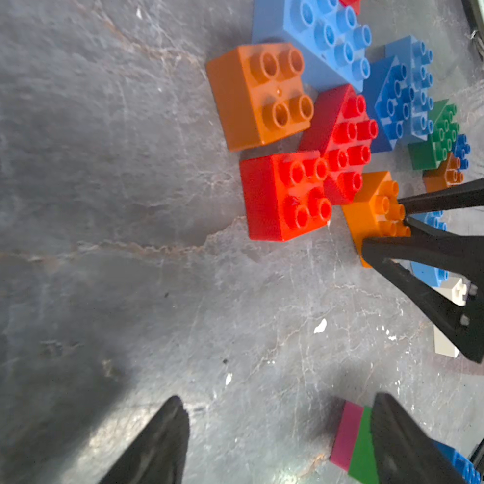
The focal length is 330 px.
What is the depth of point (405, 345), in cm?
26.6
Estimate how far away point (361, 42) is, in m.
0.165
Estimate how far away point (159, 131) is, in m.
0.109
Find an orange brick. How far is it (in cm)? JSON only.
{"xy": [263, 103], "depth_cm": 11.8}
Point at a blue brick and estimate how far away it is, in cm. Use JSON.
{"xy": [302, 15], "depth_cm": 13.5}
